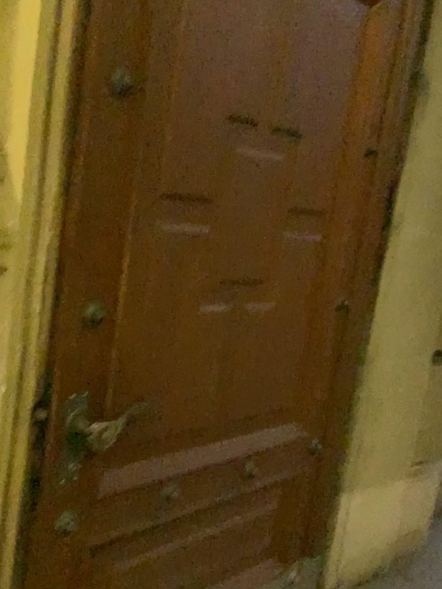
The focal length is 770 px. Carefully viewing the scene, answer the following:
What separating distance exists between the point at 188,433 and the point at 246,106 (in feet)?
2.98

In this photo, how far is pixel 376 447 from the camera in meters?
3.01

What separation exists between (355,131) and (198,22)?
2.61ft

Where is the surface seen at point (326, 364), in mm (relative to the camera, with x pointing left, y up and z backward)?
(-363, -241, -2654)

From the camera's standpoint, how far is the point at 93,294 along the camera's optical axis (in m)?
1.79

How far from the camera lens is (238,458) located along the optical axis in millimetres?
2383

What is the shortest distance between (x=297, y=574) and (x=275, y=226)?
1.35m

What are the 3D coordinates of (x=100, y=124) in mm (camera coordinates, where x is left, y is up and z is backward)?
(261, 369, -1692)

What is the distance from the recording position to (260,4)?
6.57ft

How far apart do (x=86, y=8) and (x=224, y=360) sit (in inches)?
40.5

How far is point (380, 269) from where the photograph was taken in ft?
9.09

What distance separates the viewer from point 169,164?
188 centimetres

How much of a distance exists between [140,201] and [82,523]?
815 millimetres

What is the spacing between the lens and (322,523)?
2.85 m

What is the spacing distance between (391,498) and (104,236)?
198cm

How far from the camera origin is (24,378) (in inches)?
69.7

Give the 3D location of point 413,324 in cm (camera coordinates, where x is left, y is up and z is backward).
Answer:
(-74, -12, -297)

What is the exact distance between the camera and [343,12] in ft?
7.51
